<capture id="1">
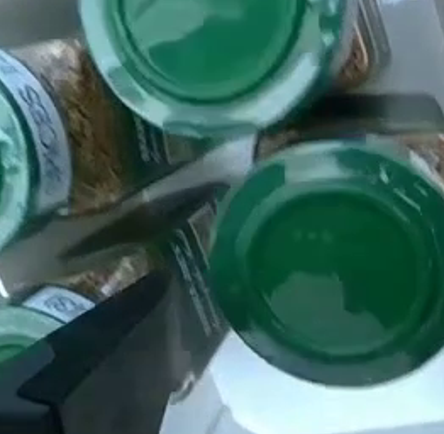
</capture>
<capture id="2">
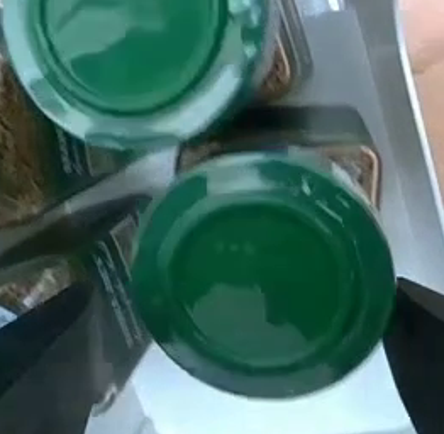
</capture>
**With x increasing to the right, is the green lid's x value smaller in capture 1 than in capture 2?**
no

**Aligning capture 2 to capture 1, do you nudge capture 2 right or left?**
right

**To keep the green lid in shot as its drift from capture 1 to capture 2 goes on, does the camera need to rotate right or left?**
left

